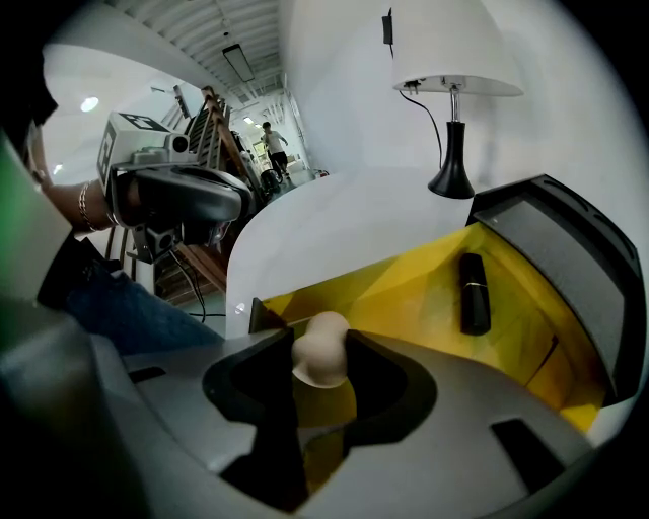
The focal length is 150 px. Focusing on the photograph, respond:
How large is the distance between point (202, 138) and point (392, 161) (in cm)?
213.0

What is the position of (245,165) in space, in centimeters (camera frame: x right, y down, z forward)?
(-142.6, -168.9, 240.7)

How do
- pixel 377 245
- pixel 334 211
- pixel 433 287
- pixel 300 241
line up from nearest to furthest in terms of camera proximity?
pixel 433 287 → pixel 377 245 → pixel 300 241 → pixel 334 211

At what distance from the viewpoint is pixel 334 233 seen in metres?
0.242

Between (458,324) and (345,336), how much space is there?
0.329 feet

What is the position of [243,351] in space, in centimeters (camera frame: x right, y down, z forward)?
(-3.6, 4.3, 5.8)

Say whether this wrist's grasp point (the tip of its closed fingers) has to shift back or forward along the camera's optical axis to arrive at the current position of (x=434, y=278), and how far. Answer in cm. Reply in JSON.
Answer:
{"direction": "forward", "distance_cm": 2.6}

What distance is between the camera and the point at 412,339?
107 mm

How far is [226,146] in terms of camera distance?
1.950m

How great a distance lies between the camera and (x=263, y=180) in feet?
10.856

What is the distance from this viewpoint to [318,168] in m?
2.334

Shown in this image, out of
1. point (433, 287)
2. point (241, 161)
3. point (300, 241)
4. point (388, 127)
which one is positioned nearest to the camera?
point (433, 287)

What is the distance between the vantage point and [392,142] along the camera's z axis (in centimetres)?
50.0

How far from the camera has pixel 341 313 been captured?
14.0 cm

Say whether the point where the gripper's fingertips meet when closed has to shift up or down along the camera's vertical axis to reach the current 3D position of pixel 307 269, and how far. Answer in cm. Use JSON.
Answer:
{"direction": "up", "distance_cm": 3.6}

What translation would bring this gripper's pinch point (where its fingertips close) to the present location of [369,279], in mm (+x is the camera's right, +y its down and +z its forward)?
(47, -34, 19)

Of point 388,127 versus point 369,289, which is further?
point 388,127

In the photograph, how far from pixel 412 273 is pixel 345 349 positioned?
0.094m

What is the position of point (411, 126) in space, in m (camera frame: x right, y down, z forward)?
(0.293, -0.433, 0.369)

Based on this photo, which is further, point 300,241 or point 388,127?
point 388,127

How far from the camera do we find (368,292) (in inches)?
5.43

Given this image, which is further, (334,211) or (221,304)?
(221,304)

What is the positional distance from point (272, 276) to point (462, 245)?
0.233 metres

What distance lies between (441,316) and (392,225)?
0.150 m

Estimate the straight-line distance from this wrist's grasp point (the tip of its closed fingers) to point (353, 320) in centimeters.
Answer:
4.5

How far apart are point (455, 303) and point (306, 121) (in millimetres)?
2612

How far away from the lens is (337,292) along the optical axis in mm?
129
